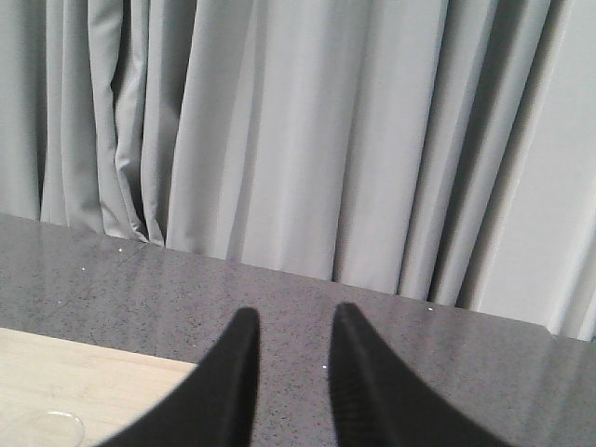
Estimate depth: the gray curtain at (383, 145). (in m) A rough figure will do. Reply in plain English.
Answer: The camera sees the gray curtain at (383, 145) at a depth of 0.71 m.
